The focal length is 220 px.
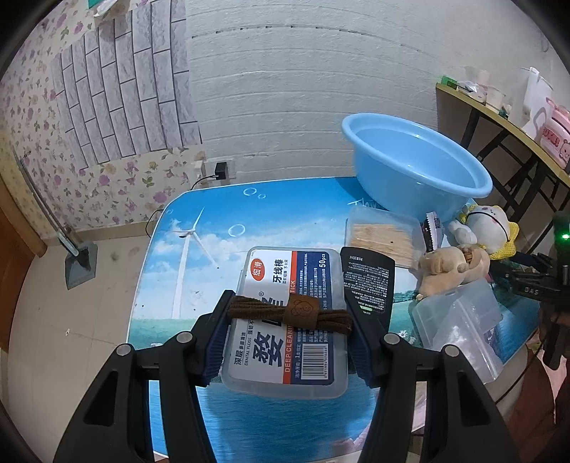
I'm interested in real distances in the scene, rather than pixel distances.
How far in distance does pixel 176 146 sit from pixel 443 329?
871 mm

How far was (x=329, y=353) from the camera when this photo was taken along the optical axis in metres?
0.078

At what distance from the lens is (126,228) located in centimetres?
91.8

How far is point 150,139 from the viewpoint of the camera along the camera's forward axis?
0.637 metres

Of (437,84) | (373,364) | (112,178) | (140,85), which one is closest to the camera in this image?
(373,364)

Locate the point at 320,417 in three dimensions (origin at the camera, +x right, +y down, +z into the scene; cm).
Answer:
(2.6, 14.0, 12.7)

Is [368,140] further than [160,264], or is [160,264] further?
[368,140]

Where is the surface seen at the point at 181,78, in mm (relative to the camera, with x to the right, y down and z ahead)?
(-336, -511, 498)

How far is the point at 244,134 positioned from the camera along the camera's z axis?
68.9 cm

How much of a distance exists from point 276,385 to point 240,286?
0.049m

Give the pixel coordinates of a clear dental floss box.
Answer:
(285, 331)

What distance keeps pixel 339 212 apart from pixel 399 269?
0.110m

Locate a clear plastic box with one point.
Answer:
[460, 320]

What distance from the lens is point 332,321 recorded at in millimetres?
85

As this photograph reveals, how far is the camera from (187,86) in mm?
522

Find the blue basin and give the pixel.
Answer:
(414, 167)

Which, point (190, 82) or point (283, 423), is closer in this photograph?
point (283, 423)

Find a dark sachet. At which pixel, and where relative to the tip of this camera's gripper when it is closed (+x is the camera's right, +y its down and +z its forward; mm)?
[433,231], offset (175, -43, 88)

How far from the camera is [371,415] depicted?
124 mm

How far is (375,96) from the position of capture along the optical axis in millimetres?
604

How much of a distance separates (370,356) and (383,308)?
0.118 meters

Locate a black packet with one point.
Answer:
(366, 278)
